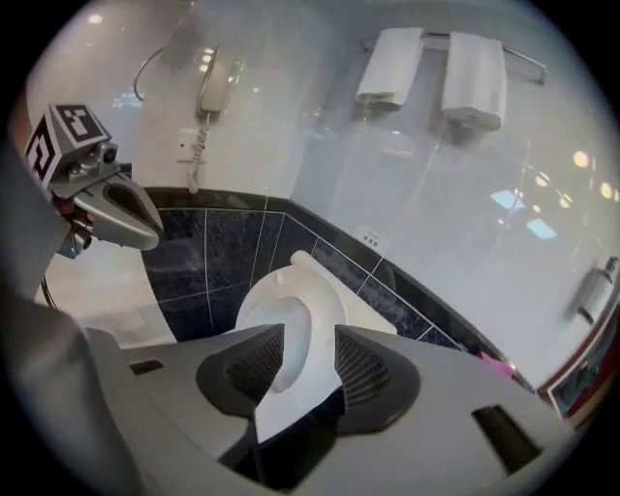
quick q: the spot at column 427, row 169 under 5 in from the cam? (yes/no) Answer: No.
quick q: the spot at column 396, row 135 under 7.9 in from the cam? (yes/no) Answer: No.
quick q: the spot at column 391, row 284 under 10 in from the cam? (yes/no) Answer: No.
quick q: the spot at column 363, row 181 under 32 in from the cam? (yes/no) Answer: Yes.
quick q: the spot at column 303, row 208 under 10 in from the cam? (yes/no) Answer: No.
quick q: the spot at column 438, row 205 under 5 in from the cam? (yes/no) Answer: No.
